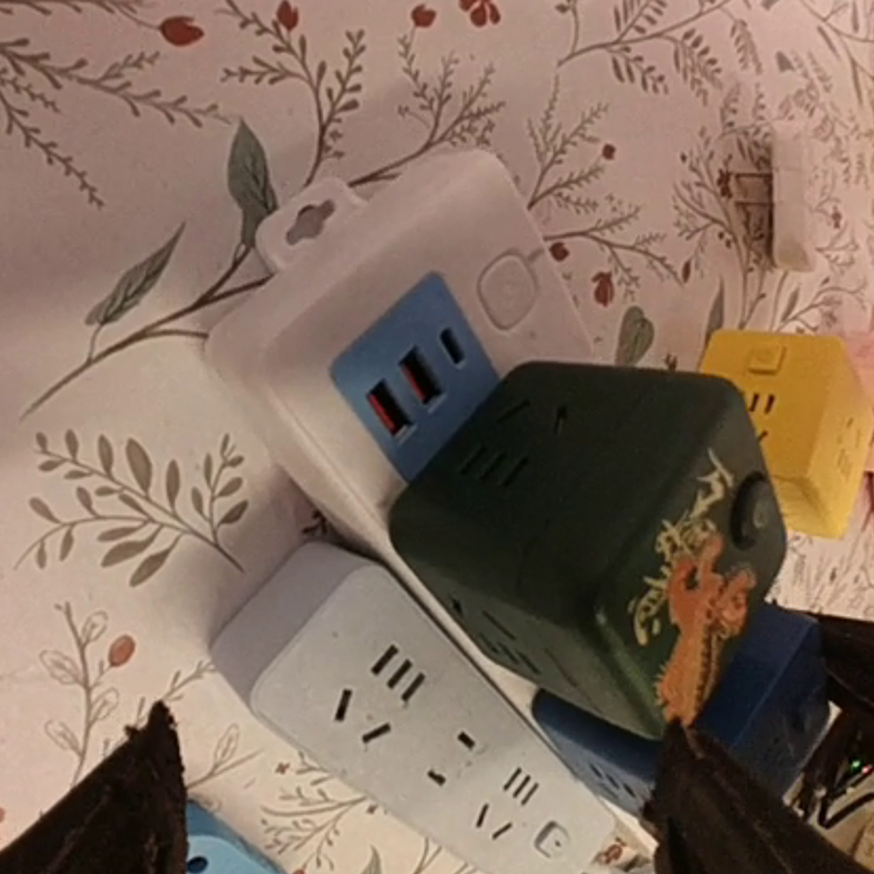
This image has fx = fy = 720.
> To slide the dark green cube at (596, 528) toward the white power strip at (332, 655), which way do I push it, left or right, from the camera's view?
Left
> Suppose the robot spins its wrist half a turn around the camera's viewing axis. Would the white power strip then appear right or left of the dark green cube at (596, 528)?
Right
